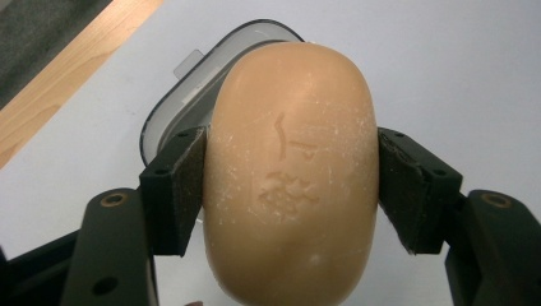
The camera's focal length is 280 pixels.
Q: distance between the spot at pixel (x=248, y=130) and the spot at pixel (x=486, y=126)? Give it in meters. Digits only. 0.200
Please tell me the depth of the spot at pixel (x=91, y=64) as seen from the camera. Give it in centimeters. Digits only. 25.9
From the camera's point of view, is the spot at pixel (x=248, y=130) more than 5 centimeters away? Yes
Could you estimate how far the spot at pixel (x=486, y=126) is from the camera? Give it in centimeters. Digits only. 20.0
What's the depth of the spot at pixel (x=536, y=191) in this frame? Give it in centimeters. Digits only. 18.9
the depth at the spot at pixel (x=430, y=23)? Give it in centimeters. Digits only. 21.9
